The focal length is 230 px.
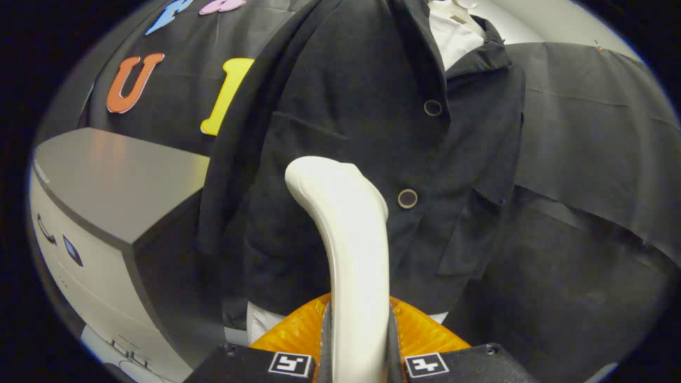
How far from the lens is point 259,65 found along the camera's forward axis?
20.4 centimetres

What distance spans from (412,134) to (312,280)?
0.203m

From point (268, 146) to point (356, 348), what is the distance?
19.7 cm

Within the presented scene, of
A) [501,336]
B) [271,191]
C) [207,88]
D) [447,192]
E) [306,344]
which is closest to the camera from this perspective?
[306,344]

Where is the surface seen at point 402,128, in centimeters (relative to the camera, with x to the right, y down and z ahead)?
(6.2, -7.6, 21.7)

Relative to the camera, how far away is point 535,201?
1.368 ft

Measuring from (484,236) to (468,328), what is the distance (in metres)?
0.482

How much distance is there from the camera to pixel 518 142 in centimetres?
26.9

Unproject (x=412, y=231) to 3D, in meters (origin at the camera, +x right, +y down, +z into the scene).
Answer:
(0.080, 0.050, 0.237)

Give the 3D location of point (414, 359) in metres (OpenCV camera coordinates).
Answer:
(0.025, 0.071, 0.056)

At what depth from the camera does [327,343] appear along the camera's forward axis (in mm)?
78

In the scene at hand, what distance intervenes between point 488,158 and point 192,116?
80.0cm

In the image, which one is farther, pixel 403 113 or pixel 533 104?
pixel 533 104

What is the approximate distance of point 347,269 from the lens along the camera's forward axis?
0.366 ft

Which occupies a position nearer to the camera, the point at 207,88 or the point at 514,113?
the point at 514,113

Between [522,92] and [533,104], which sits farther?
[533,104]

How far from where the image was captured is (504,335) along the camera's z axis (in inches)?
14.00

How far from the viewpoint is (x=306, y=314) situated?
104mm

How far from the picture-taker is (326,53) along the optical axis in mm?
191

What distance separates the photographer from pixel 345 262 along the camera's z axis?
0.373ft

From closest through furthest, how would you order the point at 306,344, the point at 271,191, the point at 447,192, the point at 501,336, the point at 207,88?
the point at 306,344 → the point at 271,191 → the point at 447,192 → the point at 501,336 → the point at 207,88

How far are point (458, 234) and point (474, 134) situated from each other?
15.3 centimetres

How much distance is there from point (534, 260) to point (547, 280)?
7.6cm
